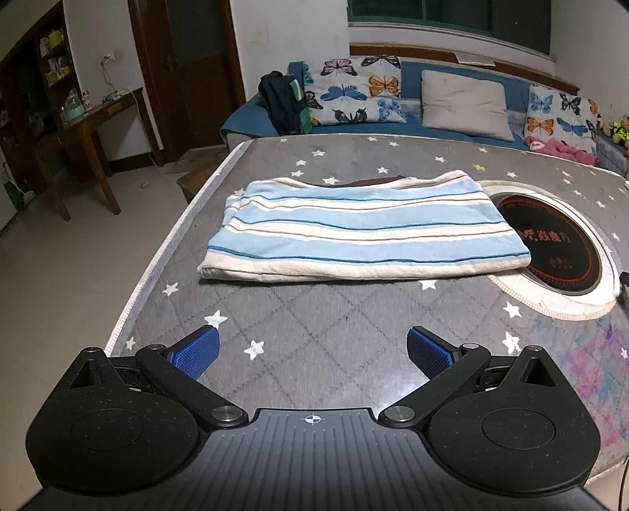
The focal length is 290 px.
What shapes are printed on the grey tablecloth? The grey tablecloth has white stars printed on it.
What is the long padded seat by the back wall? It is a sofa with cushions on it.
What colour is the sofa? The sofa is blue.
Distance from pixel [336, 486] to the desk at [334, 326]? I need it in centimetres. Approximately 24.6 centimeters.
